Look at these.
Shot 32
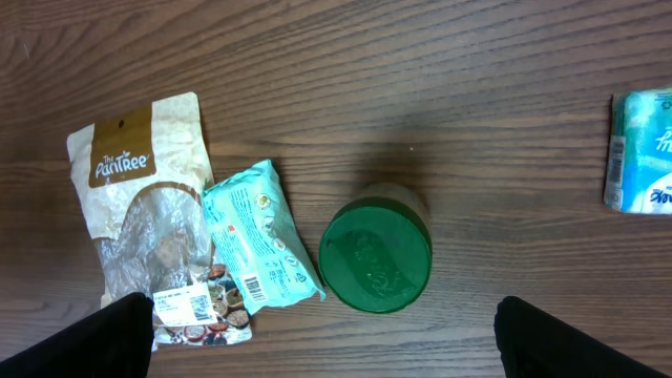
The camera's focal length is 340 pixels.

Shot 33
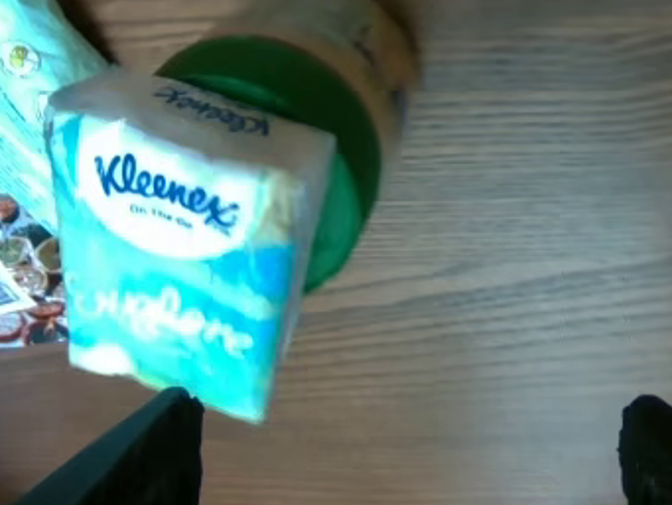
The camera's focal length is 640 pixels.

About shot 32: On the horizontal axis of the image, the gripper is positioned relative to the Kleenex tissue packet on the left.
